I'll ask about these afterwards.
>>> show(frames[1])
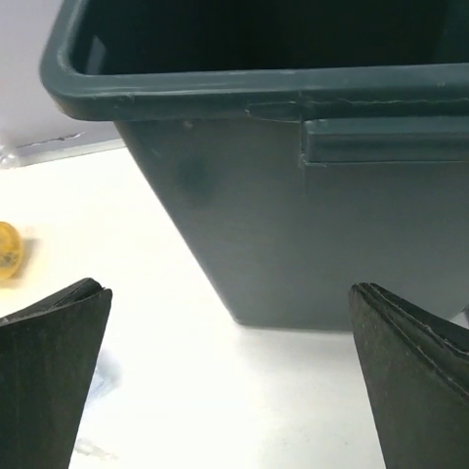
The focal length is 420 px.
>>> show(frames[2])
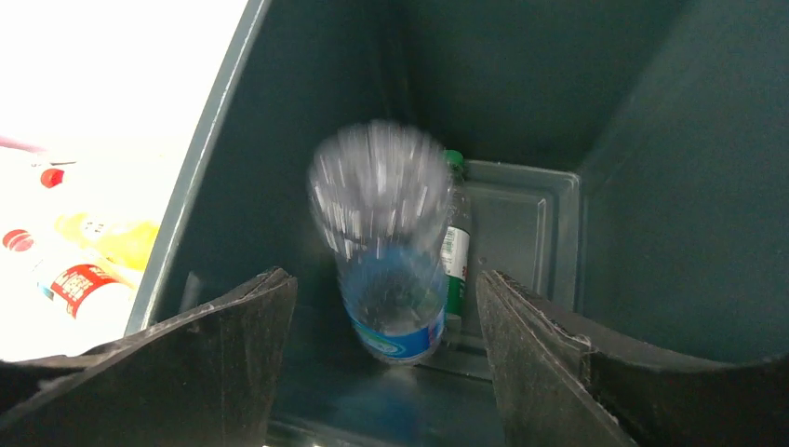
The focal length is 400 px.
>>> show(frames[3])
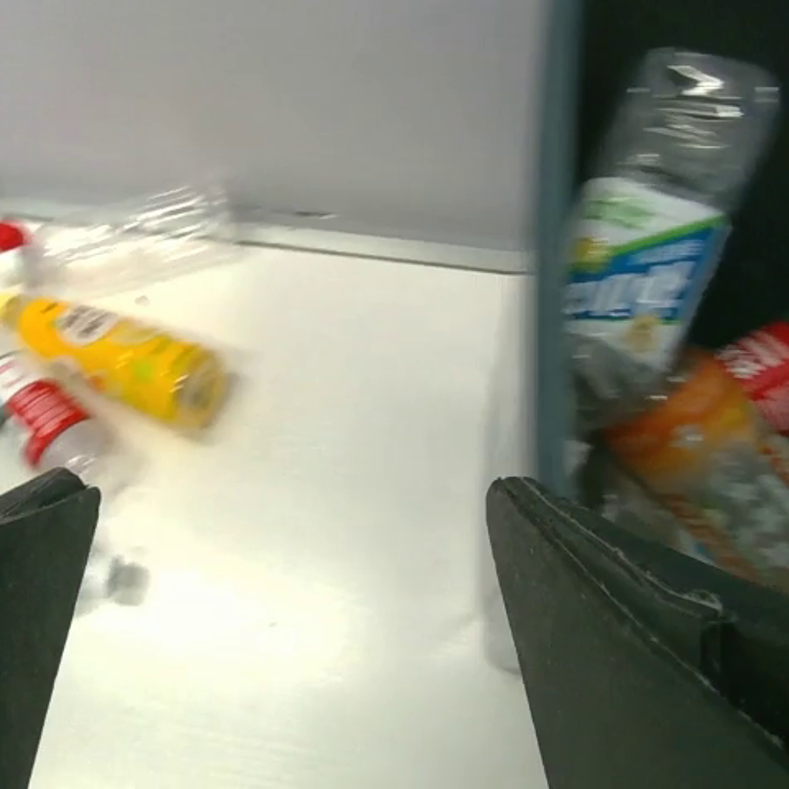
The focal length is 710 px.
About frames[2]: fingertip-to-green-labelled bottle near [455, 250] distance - 0.294 m.
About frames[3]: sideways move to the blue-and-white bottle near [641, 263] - 0.152 m right.
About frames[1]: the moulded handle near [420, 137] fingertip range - 0.081 m.
